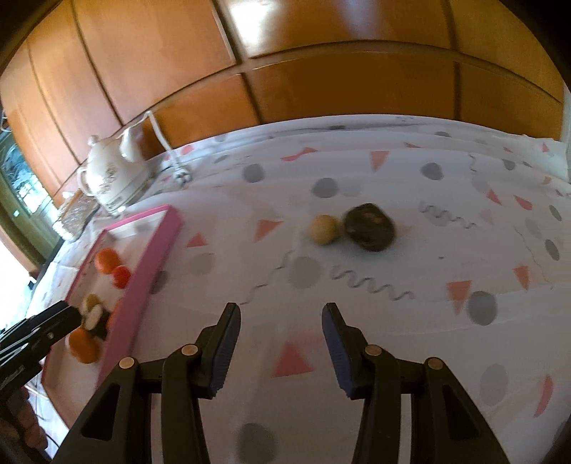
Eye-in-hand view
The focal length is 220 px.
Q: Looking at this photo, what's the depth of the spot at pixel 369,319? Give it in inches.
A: around 5.5 inches
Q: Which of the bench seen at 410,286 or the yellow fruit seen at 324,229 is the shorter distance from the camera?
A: the bench
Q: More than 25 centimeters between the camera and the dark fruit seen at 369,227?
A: nope
